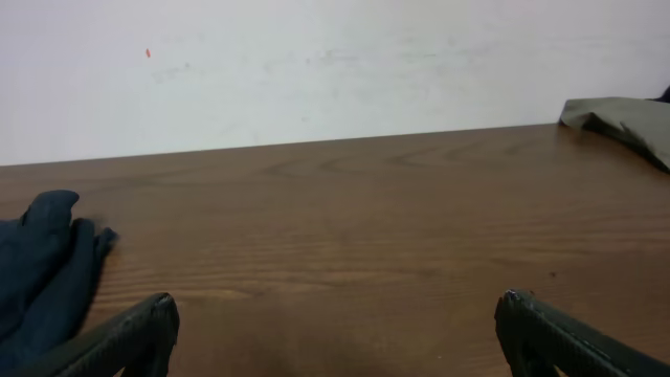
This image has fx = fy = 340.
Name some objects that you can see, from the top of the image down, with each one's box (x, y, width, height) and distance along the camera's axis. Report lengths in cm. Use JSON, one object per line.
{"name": "gray green cloth", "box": [560, 97, 110, 76], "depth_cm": 54.2}
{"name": "dark blue cloth", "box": [0, 191, 116, 181], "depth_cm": 31.8}

